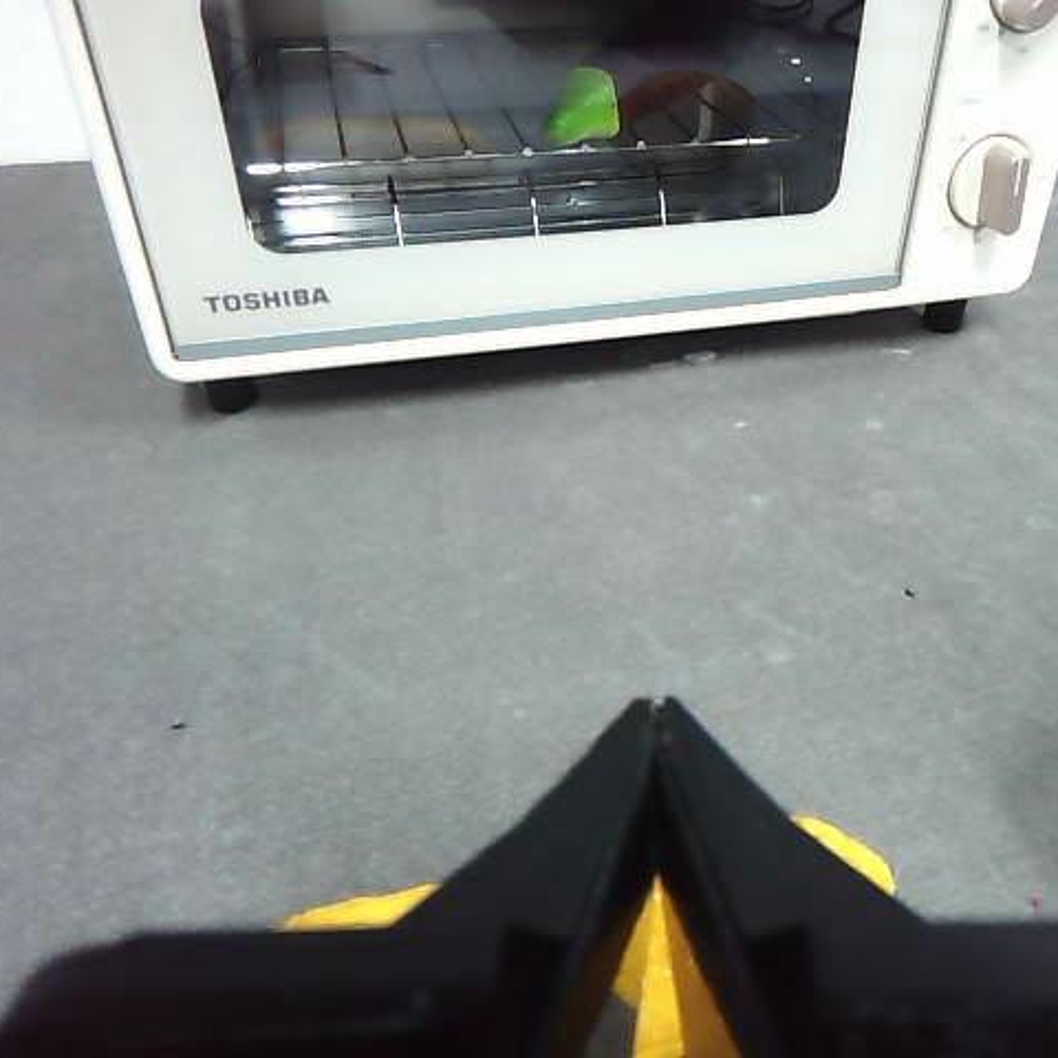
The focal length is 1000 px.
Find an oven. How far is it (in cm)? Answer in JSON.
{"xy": [552, 309], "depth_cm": 39.6}
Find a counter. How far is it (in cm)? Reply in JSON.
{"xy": [596, 574], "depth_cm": 32.8}
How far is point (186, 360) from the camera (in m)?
0.364
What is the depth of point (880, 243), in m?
0.418
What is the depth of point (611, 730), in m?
0.119
